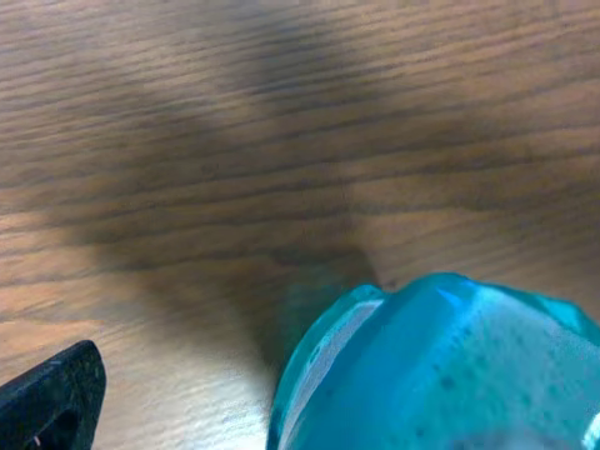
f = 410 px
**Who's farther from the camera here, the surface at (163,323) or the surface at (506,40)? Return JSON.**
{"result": "surface at (506,40)"}

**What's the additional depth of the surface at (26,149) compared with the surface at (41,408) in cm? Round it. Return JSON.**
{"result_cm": 12}

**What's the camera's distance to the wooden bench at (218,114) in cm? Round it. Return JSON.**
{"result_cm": 20}

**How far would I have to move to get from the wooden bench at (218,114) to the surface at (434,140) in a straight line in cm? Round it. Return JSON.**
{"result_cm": 11}

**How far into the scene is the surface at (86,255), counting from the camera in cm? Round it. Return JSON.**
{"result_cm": 18}

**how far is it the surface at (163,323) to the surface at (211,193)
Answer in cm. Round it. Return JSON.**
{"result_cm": 6}

